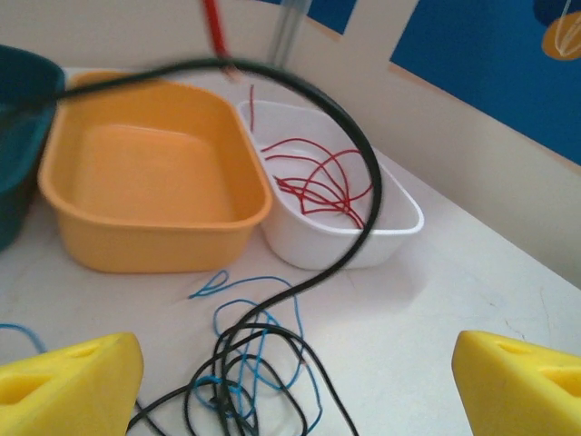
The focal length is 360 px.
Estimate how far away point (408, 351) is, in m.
0.303
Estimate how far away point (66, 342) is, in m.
0.218
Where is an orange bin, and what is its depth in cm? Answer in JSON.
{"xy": [152, 179], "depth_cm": 36.0}
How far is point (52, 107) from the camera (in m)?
0.289
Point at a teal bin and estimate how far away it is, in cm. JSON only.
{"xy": [29, 76], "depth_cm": 35.2}
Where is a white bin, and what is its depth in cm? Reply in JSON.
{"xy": [311, 241], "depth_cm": 30.3}
